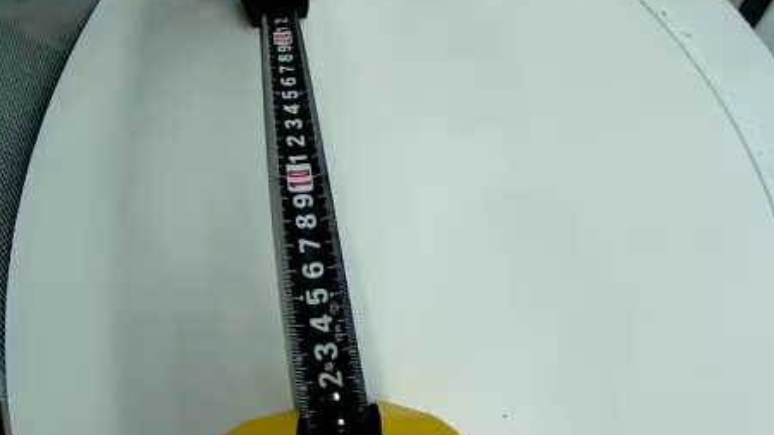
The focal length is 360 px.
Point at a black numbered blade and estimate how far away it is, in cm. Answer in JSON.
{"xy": [331, 398], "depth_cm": 11.4}
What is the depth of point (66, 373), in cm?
13.1
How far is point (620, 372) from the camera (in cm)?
11.8
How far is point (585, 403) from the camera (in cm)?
11.6
